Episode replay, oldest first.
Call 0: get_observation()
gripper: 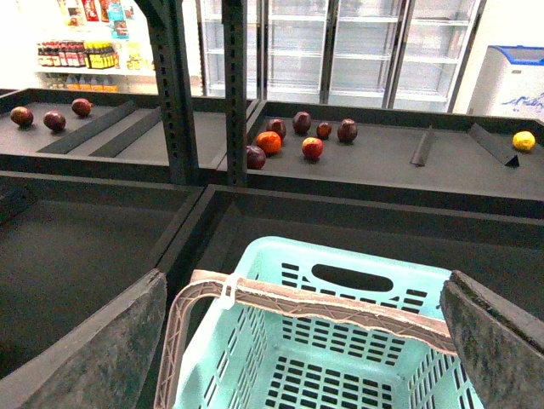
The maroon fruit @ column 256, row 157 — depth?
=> 1.043 m.
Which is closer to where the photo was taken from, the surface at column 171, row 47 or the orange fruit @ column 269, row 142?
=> The surface at column 171, row 47.
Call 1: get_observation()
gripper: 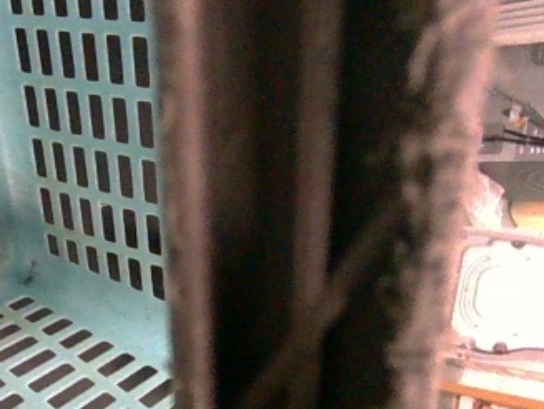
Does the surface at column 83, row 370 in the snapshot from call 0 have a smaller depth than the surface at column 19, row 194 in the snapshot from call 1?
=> Yes.
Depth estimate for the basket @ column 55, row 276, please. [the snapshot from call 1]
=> 0.343 m.
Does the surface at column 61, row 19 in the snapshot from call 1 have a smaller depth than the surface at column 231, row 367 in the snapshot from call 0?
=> Yes.
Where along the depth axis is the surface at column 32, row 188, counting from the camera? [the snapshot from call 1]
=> 0.331 m.
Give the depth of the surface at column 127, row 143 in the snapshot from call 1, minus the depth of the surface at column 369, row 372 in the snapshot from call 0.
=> -0.223 m.
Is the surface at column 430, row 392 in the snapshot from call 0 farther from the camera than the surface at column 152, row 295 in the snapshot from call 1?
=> Yes.
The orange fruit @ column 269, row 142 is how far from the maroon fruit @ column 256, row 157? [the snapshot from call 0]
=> 0.162 m.
